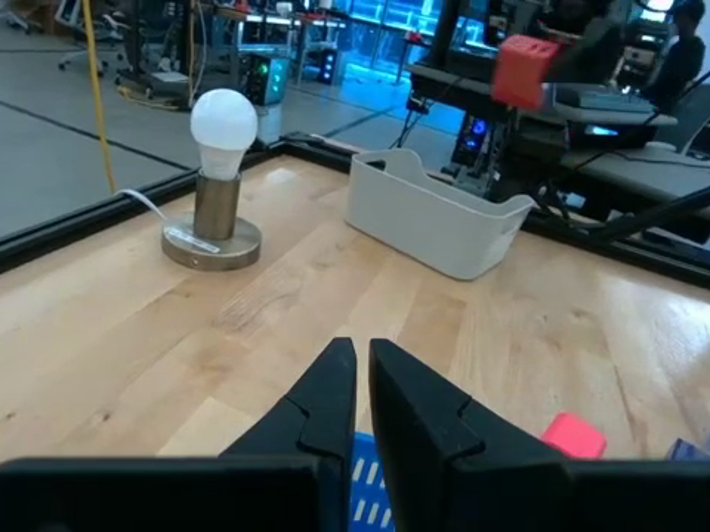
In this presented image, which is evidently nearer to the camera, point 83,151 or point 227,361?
point 227,361

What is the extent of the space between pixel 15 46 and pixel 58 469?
20.770 feet

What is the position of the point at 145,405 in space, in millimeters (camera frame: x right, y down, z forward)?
(-130, 87, 286)

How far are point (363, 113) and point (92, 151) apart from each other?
285.7cm

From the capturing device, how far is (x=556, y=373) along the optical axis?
0.429 metres

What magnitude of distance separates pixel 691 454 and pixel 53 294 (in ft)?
1.565

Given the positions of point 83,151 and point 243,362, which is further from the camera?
point 83,151

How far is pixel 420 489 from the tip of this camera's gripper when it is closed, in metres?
0.042

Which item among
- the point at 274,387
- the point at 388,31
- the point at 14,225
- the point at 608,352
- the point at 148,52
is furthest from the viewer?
the point at 388,31

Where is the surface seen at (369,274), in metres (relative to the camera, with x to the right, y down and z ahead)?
(0.014, 0.009, 0.508)

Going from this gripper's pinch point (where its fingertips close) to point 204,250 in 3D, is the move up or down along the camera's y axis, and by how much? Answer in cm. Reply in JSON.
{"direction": "up", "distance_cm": 3.5}

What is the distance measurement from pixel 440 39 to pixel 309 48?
4.208 metres

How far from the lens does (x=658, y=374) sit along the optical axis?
46.6 centimetres

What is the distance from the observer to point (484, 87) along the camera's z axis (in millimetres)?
1099

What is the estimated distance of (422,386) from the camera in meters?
0.081

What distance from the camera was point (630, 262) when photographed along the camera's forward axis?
0.722m

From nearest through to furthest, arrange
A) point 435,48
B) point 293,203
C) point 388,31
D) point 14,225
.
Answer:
point 293,203
point 435,48
point 14,225
point 388,31

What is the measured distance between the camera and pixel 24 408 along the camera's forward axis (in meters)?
0.261

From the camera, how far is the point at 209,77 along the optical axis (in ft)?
15.164

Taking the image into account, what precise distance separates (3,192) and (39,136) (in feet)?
2.993

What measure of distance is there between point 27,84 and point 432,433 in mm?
4865

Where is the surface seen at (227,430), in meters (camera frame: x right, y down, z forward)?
(-0.078, 0.101, 0.285)

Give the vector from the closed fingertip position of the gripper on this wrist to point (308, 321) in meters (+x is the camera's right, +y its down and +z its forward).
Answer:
(-0.041, 0.027, 0.296)

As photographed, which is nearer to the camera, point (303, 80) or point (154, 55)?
point (154, 55)

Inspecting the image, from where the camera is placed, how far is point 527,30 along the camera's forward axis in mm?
509

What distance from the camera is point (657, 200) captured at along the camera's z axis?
88.3cm

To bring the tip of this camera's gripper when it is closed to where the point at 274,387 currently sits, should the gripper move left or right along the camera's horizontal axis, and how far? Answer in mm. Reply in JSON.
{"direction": "left", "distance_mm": 57}
